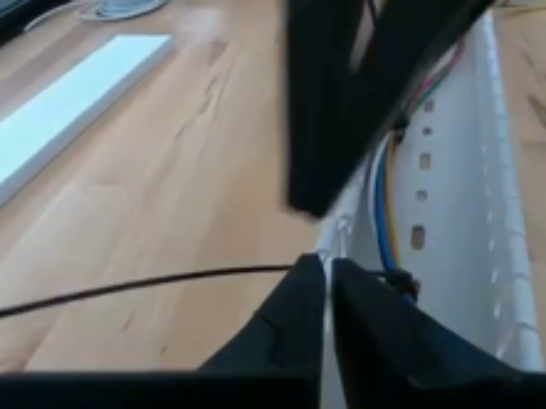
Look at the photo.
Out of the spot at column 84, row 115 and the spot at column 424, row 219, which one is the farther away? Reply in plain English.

the spot at column 84, row 115

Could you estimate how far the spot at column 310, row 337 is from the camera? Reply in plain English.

Looks like 6.7 cm.

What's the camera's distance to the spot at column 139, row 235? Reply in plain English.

Its depth is about 21.2 cm.

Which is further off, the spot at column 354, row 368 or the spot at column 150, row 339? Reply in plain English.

That's the spot at column 150, row 339.

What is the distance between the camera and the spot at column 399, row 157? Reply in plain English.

23.0 cm from the camera.

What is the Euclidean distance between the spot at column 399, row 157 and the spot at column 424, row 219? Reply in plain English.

About 4.6 cm apart.

